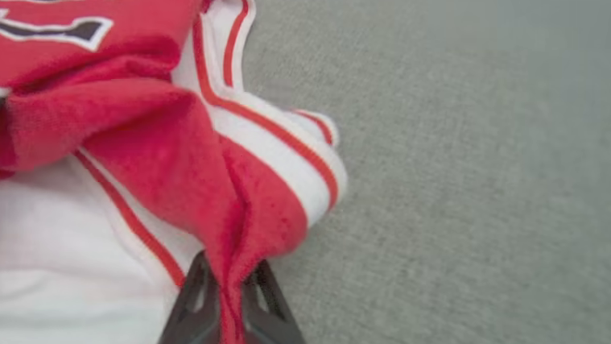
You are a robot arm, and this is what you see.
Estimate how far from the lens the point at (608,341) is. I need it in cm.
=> roughly 11.4 cm
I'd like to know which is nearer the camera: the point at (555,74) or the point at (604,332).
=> the point at (604,332)
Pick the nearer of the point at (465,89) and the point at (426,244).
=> the point at (426,244)
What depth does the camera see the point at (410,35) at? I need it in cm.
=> roughly 21.0 cm
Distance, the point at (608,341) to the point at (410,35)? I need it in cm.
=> roughly 15.0 cm
